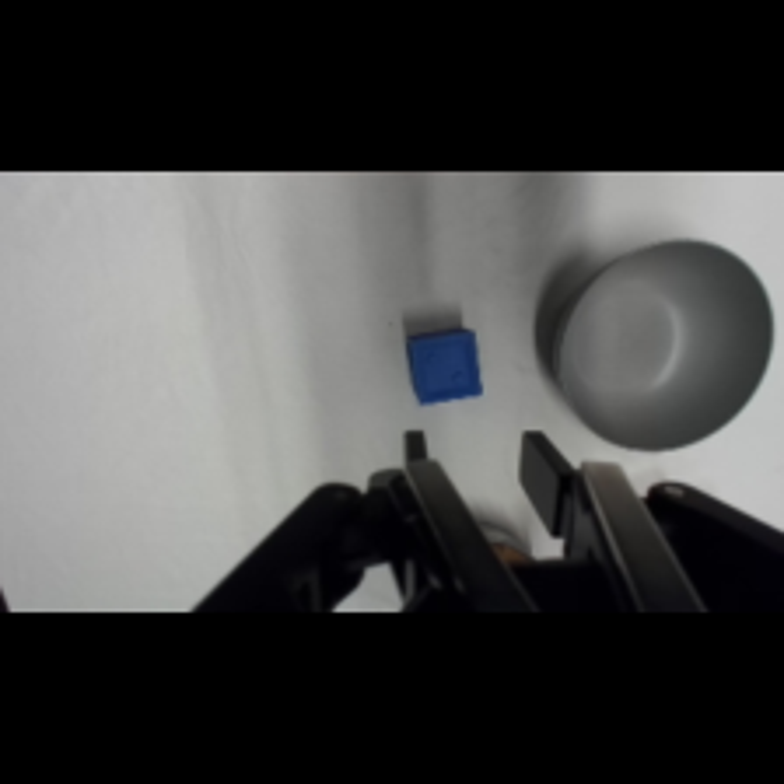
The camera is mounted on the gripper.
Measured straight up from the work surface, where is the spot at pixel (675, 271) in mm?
16 millimeters
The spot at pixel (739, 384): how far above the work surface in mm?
45 millimeters
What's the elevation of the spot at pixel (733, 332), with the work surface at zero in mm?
31 millimeters
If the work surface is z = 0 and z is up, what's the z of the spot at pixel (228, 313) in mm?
0 millimeters
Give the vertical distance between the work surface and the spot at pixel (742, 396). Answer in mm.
52 millimeters
